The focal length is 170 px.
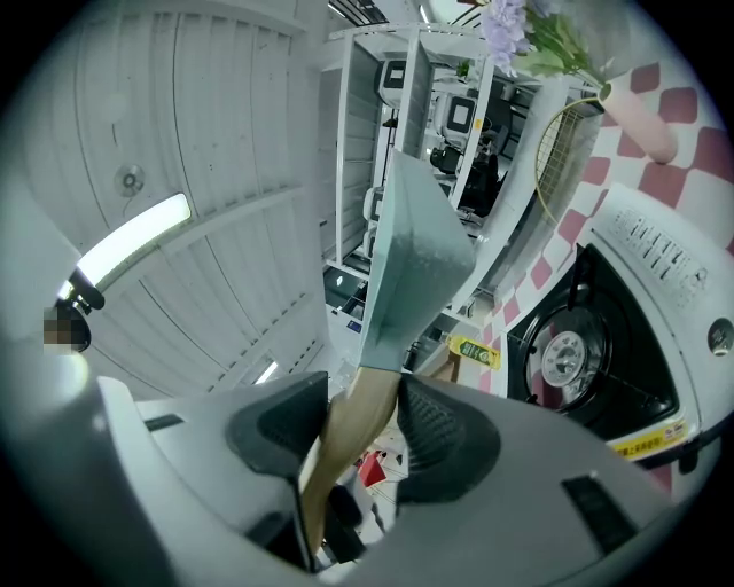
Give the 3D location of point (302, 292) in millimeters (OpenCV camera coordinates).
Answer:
(-1193, 43, 3179)

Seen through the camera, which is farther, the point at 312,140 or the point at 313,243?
the point at 313,243

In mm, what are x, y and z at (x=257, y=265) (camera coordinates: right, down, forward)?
(-1380, -326, 2004)

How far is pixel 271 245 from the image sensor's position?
6.841 ft

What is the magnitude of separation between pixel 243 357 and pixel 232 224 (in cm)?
192.0

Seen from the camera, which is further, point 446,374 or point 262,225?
point 446,374

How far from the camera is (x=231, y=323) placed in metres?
1.896

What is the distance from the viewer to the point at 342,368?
389.6 centimetres

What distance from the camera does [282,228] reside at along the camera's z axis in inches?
83.93

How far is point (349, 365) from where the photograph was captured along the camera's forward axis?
3.967m

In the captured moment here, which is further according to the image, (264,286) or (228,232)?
(264,286)

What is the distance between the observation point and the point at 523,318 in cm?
23.5

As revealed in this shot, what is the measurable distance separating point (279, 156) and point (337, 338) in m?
4.421

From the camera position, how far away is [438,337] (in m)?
0.404

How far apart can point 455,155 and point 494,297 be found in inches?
69.90

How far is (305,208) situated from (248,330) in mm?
1936

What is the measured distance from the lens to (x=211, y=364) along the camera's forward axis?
1.716 m

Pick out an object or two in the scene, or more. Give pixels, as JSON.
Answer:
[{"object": "stove", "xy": [596, 355]}, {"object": "pan", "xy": [418, 253]}]
